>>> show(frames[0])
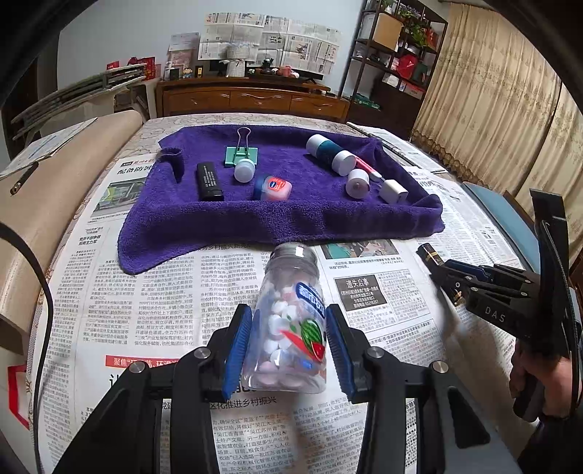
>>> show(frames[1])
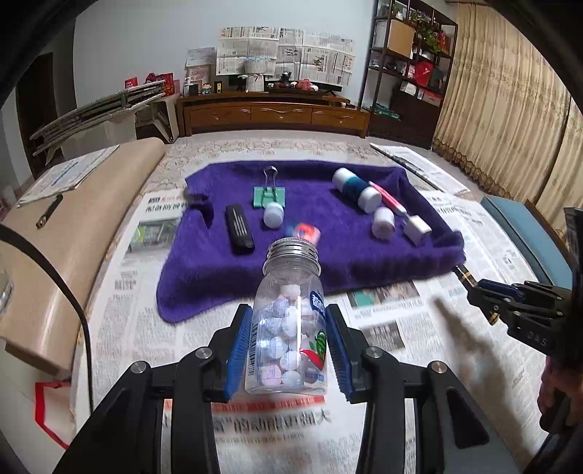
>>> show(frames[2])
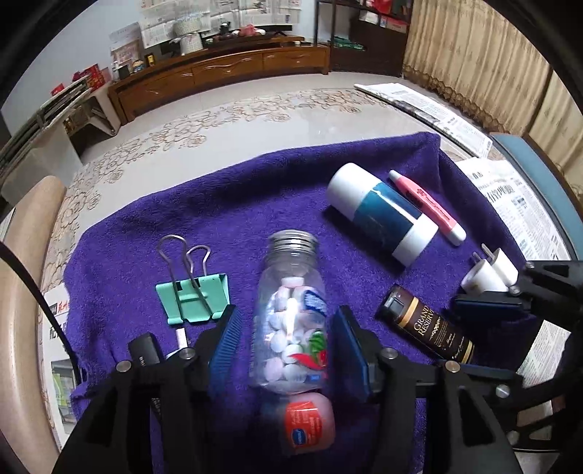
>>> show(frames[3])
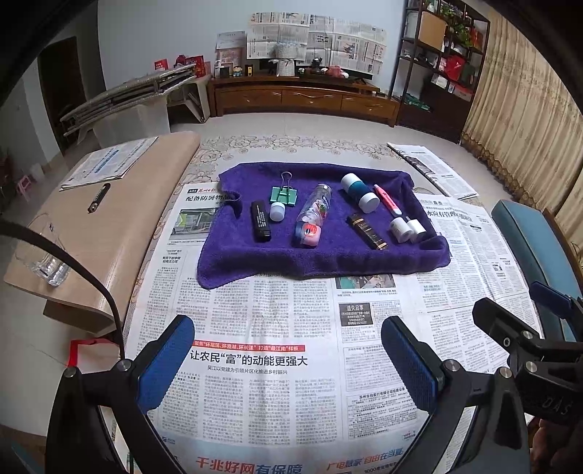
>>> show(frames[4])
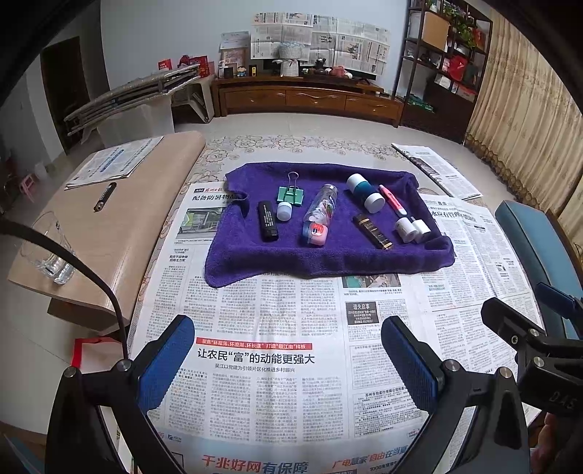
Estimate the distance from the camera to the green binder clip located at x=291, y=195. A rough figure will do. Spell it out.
Fourteen inches
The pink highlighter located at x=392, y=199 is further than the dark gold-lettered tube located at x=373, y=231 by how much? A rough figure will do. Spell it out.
Two inches
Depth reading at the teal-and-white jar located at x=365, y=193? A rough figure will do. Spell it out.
Fourteen inches
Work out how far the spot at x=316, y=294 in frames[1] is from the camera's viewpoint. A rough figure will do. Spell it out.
Four inches
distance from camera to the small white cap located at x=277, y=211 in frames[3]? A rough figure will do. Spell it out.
Thirteen inches
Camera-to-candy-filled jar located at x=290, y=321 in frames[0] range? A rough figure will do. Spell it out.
Three inches
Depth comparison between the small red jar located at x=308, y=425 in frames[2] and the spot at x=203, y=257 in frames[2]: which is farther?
The spot at x=203, y=257 in frames[2]
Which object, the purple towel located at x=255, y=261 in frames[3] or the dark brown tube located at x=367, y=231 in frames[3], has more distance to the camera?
The dark brown tube
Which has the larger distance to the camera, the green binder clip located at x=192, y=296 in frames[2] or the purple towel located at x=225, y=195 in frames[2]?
The purple towel
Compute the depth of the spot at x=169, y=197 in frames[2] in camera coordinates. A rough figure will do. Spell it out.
Five inches
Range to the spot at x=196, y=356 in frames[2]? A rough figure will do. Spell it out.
Three inches
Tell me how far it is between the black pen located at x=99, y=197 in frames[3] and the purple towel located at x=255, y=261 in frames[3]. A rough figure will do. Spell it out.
Fourteen inches
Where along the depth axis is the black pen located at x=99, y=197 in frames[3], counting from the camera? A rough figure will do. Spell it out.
Twelve inches
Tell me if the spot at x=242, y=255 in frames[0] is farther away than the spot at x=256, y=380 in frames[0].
Yes
